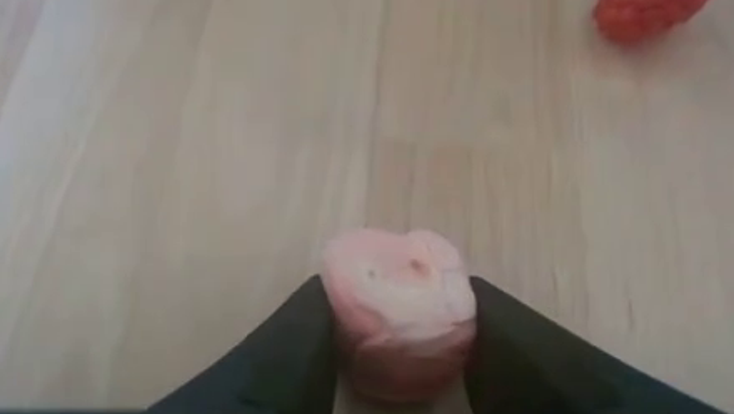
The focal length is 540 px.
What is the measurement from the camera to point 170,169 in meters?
0.128

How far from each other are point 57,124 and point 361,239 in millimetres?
89

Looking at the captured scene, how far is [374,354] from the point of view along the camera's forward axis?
0.285ft

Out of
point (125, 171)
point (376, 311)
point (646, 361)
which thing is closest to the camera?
point (376, 311)

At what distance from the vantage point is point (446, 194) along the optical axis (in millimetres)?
123

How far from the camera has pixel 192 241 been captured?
0.395ft

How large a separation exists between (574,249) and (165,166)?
9.5 centimetres

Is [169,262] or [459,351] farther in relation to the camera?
[169,262]

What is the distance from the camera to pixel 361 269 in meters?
0.091

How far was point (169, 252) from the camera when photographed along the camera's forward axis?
0.120m

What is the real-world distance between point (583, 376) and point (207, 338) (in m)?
0.076

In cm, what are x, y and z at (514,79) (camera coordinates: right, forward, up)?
(3.6, 13.5, 3.1)

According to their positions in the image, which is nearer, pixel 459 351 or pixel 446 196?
pixel 459 351

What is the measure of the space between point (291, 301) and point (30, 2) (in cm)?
12.7

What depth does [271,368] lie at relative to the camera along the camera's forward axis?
0.066 meters

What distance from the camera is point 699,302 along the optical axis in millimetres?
112

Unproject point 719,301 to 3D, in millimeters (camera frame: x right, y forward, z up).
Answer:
(73, 112, -19)

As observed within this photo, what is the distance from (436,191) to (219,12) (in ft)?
0.254

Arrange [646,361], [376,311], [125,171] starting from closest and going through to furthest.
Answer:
[376,311] → [646,361] → [125,171]

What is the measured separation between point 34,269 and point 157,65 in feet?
0.192

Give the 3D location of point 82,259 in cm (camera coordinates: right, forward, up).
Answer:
(-6.4, 12.0, -1.2)

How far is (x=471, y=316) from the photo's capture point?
8.8cm
